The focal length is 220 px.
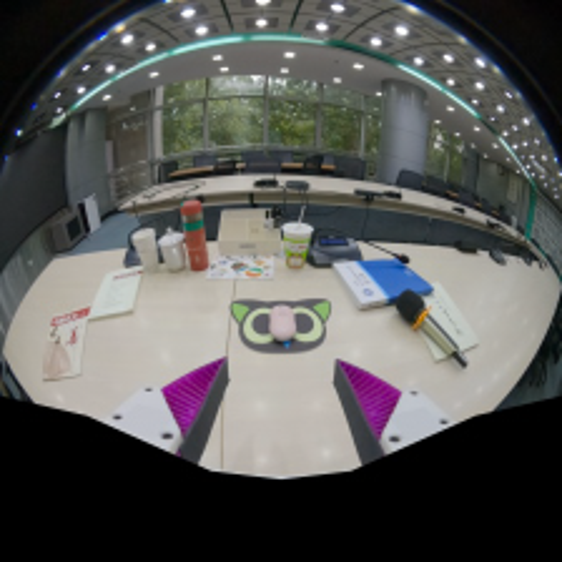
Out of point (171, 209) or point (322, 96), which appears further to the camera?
point (322, 96)

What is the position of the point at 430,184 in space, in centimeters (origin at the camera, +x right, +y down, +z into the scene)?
(324.7, -209.0, 360.6)

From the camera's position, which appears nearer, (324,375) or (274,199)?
(324,375)

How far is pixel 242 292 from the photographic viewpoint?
59.8 cm

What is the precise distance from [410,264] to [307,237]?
1.531 ft

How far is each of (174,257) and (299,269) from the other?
15.81 inches

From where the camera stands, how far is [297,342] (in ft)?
1.509

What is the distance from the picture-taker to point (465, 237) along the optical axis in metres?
2.246

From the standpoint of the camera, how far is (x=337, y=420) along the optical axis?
0.312 meters

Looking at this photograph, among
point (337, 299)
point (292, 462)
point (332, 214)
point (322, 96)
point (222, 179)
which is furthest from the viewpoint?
point (322, 96)

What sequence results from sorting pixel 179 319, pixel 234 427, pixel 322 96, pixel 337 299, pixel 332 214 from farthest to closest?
pixel 322 96 → pixel 332 214 → pixel 337 299 → pixel 179 319 → pixel 234 427

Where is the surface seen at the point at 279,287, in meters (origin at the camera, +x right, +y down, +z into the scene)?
(-0.005, 0.020, 0.621)

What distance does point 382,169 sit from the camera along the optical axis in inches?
142.47

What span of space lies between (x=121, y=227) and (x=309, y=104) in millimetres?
4988

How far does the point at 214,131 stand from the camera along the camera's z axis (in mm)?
4111

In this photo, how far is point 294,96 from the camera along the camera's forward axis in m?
3.846

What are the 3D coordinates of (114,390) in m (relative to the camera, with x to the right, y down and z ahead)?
(-0.349, 0.229, 0.306)

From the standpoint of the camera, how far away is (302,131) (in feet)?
14.622

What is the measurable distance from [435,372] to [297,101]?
5752mm

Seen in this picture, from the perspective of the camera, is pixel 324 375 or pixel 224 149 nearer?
pixel 324 375

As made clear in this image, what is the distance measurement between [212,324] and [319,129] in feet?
18.493

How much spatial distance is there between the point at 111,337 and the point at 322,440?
0.532m

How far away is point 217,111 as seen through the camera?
3.802 m
